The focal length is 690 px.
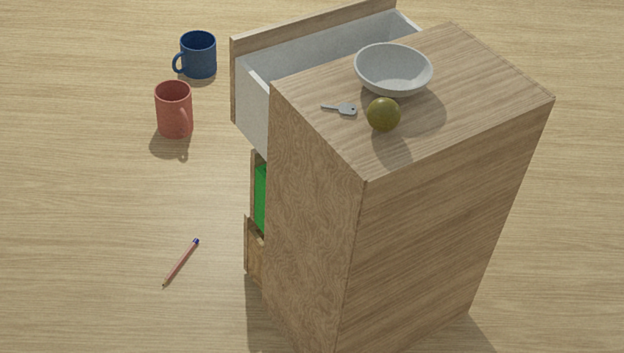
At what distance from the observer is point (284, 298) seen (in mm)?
1090

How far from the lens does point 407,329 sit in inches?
43.17

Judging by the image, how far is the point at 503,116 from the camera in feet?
2.76

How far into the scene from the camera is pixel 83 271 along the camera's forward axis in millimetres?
1224

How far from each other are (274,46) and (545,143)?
2.722 ft

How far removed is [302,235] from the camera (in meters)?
0.94

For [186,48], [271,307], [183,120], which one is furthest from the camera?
[186,48]

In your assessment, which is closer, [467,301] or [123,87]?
[467,301]

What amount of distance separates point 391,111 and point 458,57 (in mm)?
200

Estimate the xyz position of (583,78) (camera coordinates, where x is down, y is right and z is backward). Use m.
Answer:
(-0.248, 0.687, -1.749)

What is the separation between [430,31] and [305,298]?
424 millimetres

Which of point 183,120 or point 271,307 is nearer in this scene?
point 271,307

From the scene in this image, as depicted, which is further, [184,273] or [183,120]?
[183,120]

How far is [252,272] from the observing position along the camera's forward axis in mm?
1215

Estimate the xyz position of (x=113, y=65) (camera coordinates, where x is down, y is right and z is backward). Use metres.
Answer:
(-0.263, -0.472, -1.646)

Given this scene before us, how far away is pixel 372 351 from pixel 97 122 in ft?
2.64

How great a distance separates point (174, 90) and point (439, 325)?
738 mm

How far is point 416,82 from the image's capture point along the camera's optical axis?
0.87 m

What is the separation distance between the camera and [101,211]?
132.5 cm

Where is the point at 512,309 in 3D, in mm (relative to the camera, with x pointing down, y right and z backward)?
(238, 357, -1233)

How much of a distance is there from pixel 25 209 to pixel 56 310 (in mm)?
250

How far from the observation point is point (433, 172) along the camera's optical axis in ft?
2.67

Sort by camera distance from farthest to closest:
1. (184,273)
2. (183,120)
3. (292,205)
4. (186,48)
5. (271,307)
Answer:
1. (186,48)
2. (183,120)
3. (184,273)
4. (271,307)
5. (292,205)
